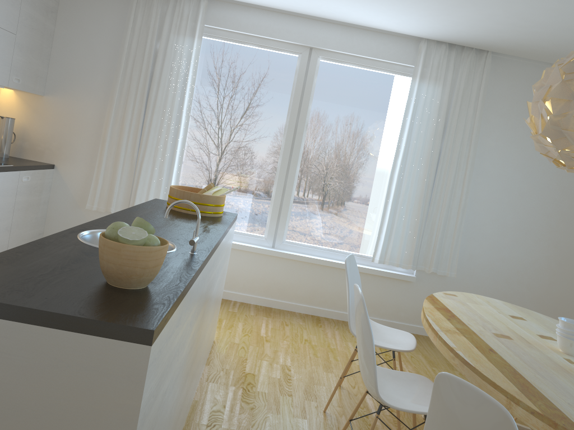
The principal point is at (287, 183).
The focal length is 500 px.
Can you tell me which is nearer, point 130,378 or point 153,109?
point 130,378

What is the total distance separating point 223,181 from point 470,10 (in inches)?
99.8

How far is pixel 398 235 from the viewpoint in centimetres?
455

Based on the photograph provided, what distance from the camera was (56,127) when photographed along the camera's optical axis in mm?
4555

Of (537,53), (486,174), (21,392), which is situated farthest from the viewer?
(486,174)

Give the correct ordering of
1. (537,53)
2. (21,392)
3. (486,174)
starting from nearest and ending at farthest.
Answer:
(21,392) < (537,53) < (486,174)

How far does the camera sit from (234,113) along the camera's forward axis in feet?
15.3

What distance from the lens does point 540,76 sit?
460cm

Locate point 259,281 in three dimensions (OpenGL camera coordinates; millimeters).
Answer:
(-261, -924, -4664)

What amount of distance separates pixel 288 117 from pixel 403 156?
113 centimetres

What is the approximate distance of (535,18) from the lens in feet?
11.4

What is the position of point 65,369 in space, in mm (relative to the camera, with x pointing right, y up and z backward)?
(-535, -451, -1200)

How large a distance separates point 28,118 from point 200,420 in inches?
130

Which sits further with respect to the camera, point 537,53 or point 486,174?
point 486,174

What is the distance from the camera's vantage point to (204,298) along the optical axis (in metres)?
2.29

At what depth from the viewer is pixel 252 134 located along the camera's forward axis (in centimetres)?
468

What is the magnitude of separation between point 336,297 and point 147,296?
3.45 meters

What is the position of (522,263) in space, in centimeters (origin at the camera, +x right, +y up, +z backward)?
(222, -75, -469)

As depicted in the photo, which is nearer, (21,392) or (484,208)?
(21,392)

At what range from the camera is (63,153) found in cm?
457

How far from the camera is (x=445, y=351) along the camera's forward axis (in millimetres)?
2264

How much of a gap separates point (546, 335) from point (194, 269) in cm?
204

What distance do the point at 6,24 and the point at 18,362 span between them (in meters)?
3.38
